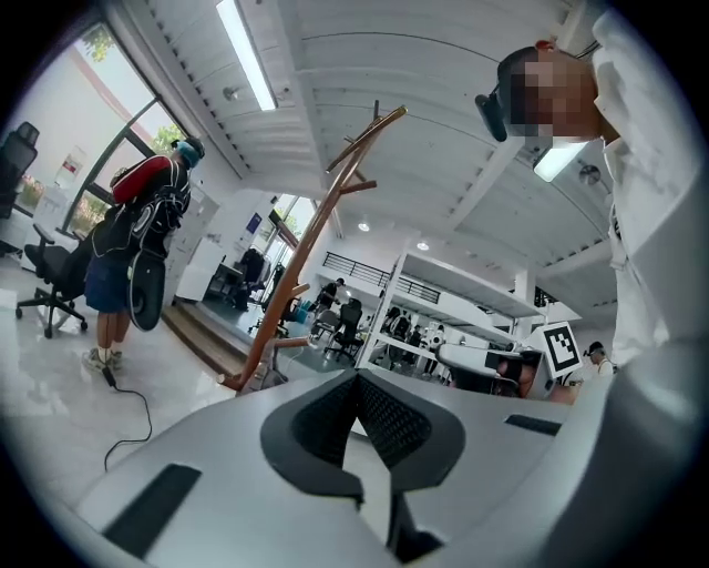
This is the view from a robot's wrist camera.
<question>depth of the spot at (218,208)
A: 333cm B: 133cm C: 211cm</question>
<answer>C</answer>
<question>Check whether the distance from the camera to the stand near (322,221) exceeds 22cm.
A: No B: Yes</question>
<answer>B</answer>
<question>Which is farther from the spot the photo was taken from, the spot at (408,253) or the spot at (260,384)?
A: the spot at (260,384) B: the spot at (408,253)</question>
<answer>B</answer>
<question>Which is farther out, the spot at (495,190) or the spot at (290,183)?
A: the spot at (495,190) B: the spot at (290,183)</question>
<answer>B</answer>
